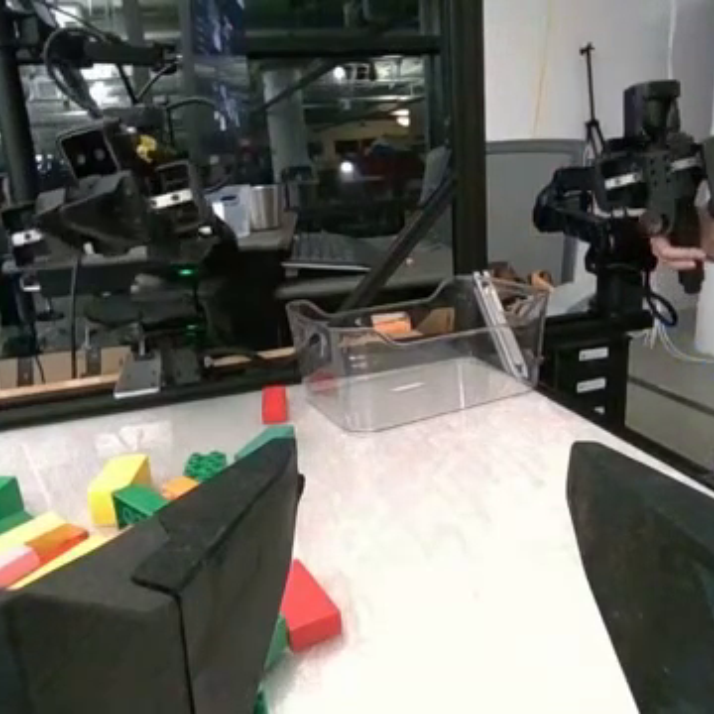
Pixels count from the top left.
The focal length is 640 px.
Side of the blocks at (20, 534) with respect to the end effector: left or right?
Left.

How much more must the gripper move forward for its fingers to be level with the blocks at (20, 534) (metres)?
About 0.264 metres.

